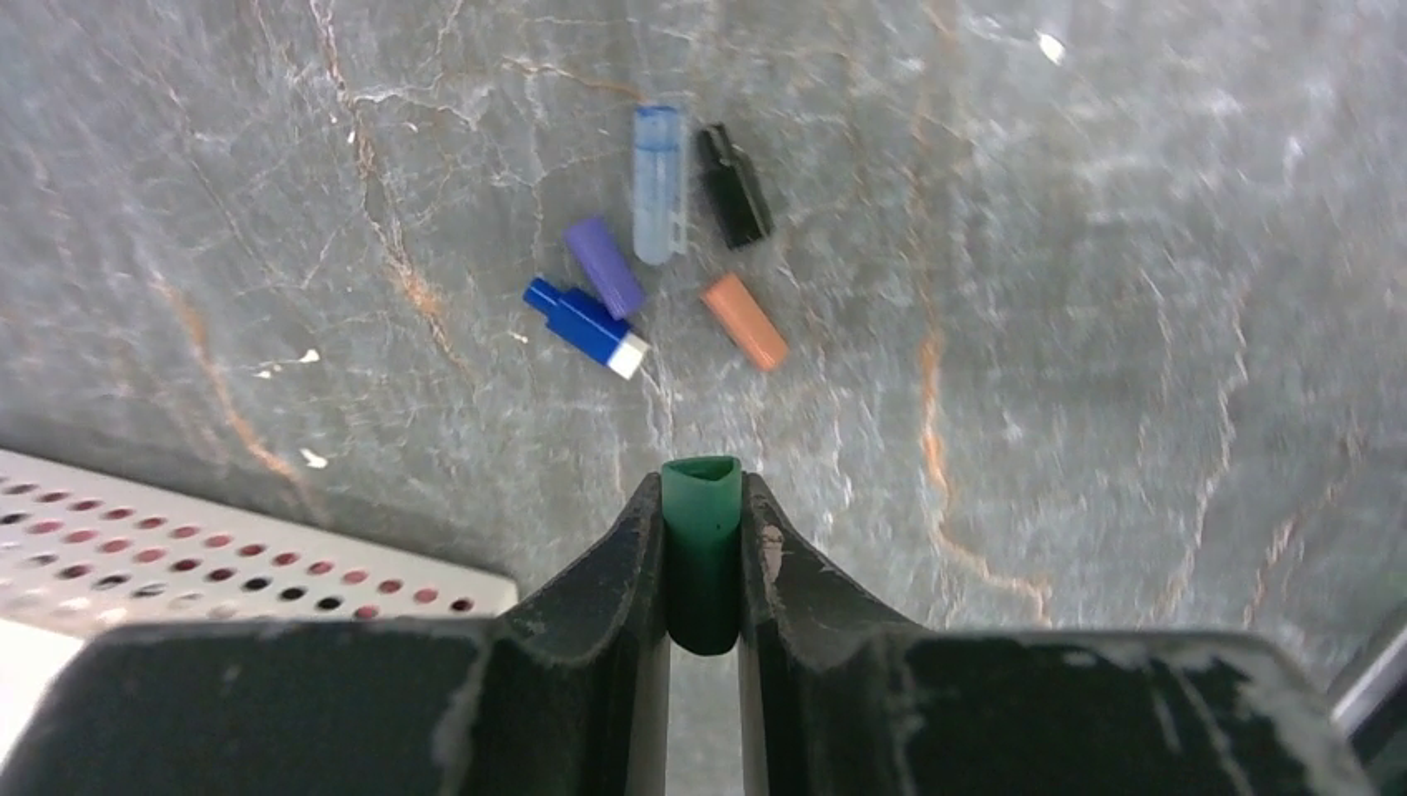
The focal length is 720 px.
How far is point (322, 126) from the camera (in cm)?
22.0
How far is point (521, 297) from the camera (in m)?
0.234
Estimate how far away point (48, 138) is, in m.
0.240
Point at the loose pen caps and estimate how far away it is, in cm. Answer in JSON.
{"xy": [662, 249], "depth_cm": 20.9}
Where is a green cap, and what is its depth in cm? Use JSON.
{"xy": [704, 556], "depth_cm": 12.1}
